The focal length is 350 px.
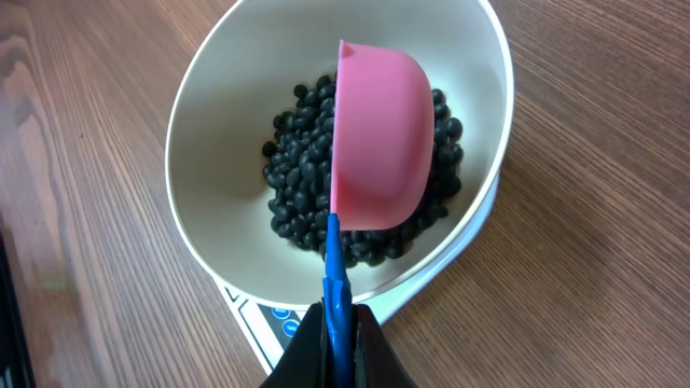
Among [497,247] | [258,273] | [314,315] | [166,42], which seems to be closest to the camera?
[314,315]

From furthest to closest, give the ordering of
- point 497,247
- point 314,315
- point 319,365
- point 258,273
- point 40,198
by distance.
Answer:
point 40,198 > point 497,247 > point 258,273 > point 314,315 > point 319,365

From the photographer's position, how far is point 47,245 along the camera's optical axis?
0.398 meters

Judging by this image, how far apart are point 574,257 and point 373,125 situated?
14.3 centimetres

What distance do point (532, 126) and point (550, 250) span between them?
7.3 centimetres

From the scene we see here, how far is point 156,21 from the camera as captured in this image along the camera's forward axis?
395 mm

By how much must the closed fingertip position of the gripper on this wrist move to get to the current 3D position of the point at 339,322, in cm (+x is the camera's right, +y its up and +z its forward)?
(0.0, 0.6, -1.6)

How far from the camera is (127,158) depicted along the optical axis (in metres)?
0.366

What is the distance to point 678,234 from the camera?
17.0 centimetres

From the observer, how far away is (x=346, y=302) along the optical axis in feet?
0.274

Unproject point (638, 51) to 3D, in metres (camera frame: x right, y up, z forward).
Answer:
(0.165, 0.079, 0.192)

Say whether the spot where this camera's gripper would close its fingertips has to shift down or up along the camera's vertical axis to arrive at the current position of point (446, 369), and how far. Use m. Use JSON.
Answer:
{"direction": "down", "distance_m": 0.067}

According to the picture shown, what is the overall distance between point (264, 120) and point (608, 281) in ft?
0.698

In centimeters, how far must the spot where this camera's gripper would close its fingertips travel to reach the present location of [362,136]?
6.1

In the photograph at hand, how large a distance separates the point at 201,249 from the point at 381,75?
0.370ft

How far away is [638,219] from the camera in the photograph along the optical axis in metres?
0.177

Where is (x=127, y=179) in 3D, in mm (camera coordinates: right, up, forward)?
(-221, 14, 360)

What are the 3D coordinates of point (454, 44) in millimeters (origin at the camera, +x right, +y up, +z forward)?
(53, 69, 162)

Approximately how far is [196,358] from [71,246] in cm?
21.8

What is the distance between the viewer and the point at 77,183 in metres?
0.397

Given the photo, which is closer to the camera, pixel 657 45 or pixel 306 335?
pixel 306 335

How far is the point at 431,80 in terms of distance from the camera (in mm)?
192

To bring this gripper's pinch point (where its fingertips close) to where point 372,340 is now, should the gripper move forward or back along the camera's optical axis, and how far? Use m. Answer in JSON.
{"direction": "back", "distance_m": 0.024}

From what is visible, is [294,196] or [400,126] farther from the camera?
[294,196]

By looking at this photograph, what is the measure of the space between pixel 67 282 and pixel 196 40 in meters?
0.291

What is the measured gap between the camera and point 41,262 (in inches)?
15.62

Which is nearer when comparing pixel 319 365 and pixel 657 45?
pixel 319 365
